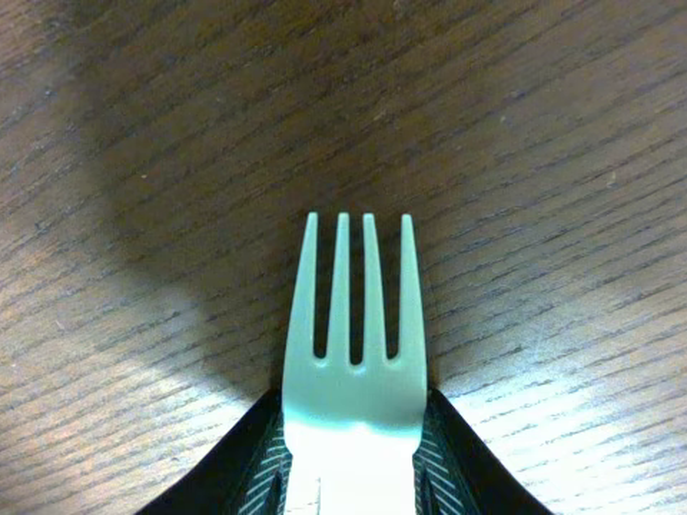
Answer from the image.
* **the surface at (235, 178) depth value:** 7.6 cm
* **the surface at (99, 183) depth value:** 7.7 cm
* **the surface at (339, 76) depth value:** 6.8 cm
